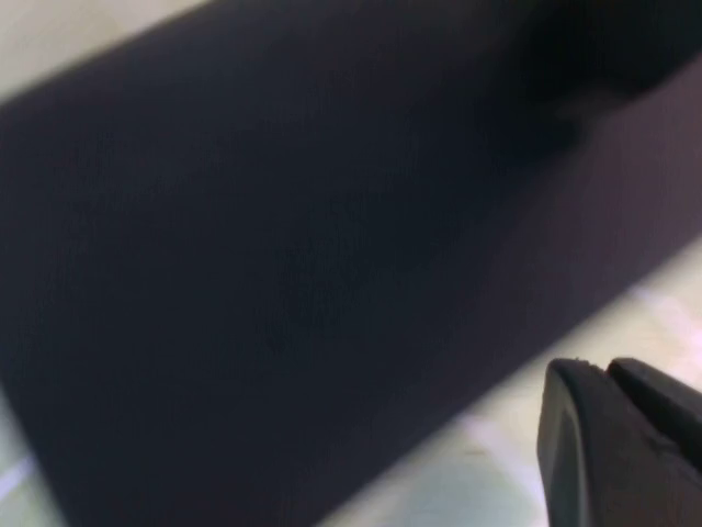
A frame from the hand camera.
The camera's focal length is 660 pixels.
camera to the surface at <588, 438> distance pls
It's about 82 millimetres away.

Looking at this photo, what's the depth of the surface at <430, 509>?
Its depth is about 134 millimetres.

Tell me how far into the scene the surface at <625, 328> sits, measured from the camera.
Looks like 152 millimetres.

Which sits closer to the camera, the surface at <466, 455> or the surface at <600, 474>, in this frame?
Looks like the surface at <600, 474>.

